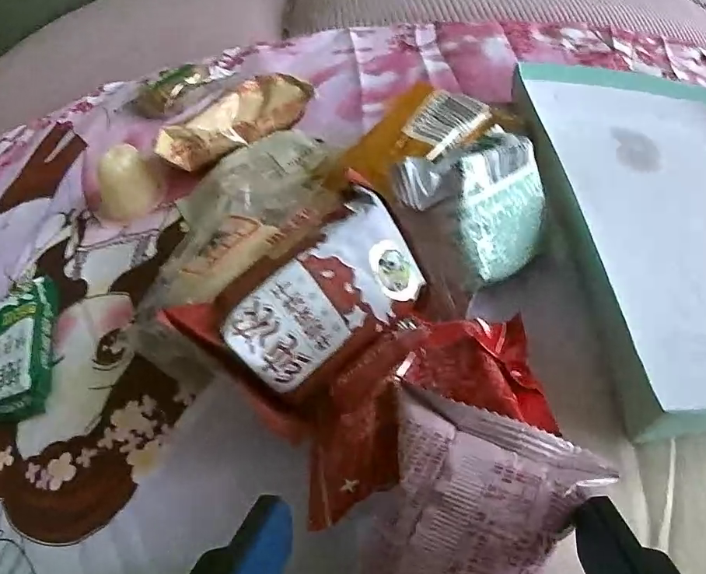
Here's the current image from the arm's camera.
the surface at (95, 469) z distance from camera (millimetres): 167
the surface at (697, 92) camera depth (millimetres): 252
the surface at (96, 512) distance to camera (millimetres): 156
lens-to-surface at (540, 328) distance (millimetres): 179
